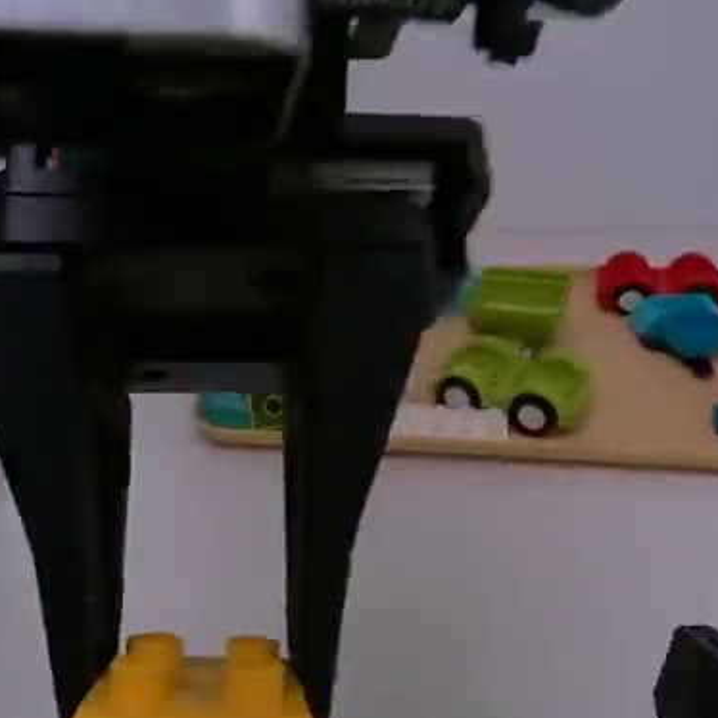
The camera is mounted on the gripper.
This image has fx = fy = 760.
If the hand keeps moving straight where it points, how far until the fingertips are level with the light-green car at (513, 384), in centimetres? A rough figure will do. 35 cm
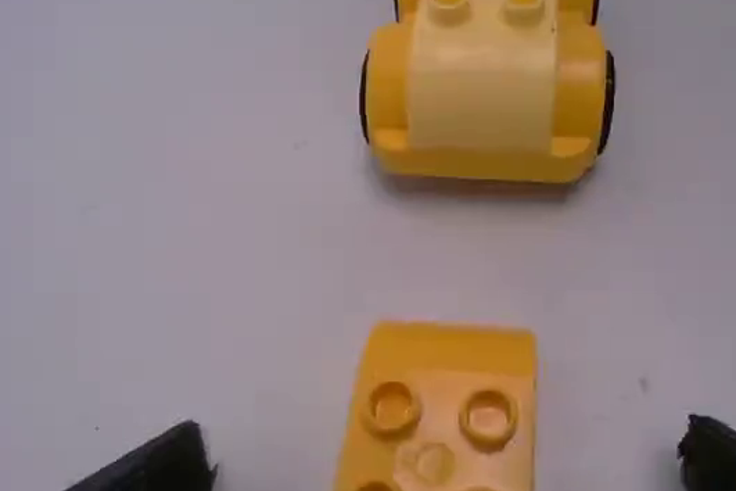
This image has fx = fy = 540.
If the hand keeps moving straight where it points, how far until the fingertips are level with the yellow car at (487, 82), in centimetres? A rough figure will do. 5 cm
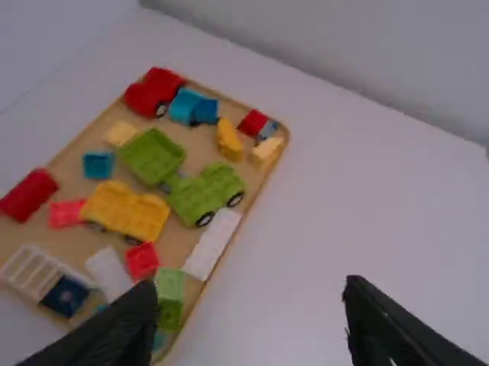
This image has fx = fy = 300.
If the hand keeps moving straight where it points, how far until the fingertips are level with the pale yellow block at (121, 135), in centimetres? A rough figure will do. 33 cm
